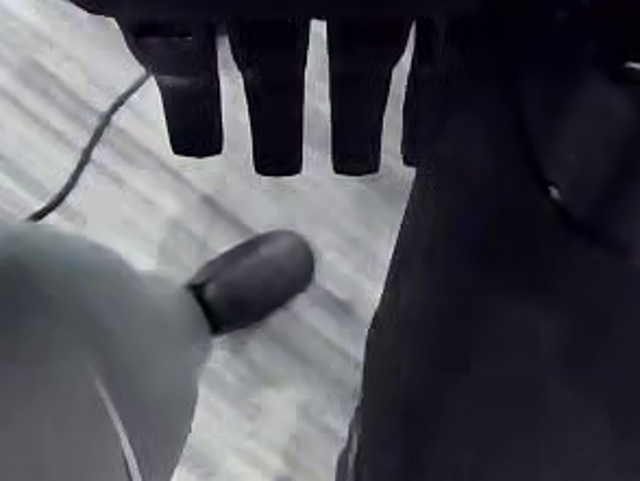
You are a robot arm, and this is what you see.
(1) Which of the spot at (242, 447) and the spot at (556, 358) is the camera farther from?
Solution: The spot at (242, 447)
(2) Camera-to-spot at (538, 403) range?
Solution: About 68 millimetres
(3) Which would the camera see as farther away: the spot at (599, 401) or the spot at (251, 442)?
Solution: The spot at (251, 442)
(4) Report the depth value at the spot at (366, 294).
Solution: About 639 millimetres
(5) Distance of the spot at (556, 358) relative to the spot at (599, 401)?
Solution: About 6 millimetres
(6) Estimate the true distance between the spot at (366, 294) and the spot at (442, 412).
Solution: About 566 millimetres
